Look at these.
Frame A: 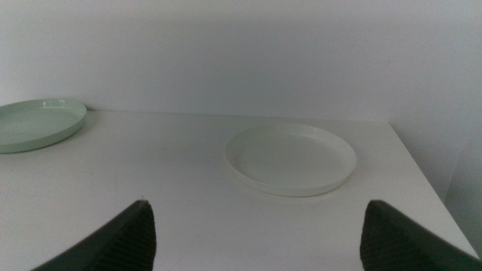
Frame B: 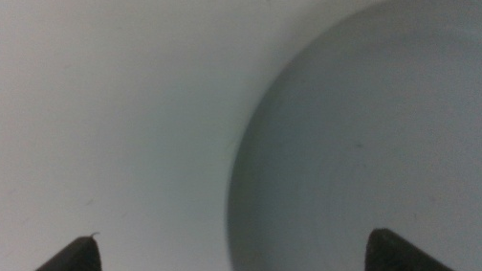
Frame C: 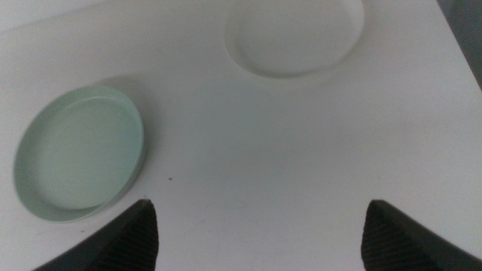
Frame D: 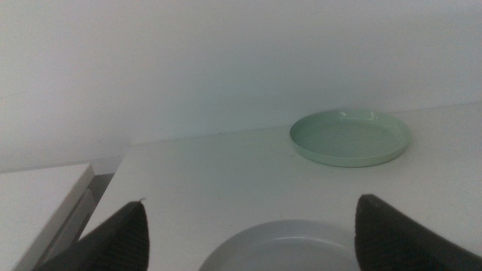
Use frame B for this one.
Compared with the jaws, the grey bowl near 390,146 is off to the right.
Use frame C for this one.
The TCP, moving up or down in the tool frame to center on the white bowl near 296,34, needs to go 39 millimetres up.
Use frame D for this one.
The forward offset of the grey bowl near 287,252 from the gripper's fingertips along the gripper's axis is 199 millimetres.
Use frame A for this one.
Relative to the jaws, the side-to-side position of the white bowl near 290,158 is 65 millimetres to the right.
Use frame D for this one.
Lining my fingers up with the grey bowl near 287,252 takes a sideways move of 46 millimetres to the right.
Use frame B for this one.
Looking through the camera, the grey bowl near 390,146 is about 193 millimetres away.
